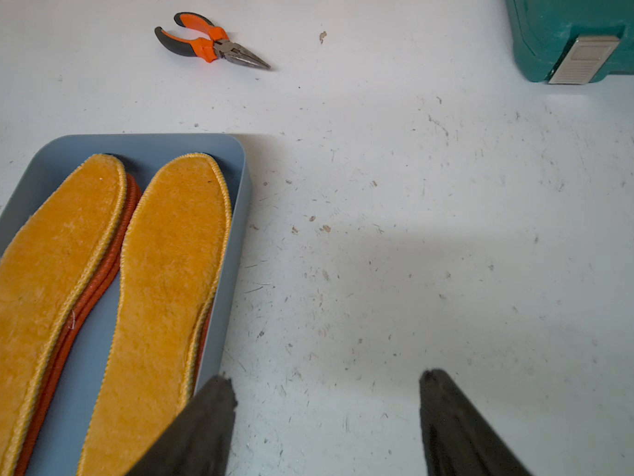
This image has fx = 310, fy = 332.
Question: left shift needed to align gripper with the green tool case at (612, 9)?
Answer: No

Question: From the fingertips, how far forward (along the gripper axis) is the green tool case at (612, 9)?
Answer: 23.7 cm

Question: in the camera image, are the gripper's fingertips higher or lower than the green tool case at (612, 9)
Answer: Lower

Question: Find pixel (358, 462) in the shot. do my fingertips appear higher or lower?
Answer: Higher

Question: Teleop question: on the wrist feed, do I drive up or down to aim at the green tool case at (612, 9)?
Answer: Up

